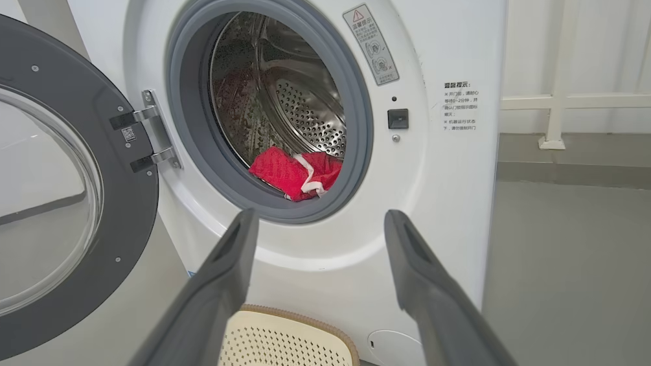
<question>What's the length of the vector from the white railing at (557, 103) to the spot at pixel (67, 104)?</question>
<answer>110.8cm</answer>
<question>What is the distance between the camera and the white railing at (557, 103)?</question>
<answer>88.3cm</answer>
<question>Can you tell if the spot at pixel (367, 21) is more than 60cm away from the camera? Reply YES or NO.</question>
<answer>NO</answer>
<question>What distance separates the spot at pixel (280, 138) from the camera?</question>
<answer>73.3cm</answer>
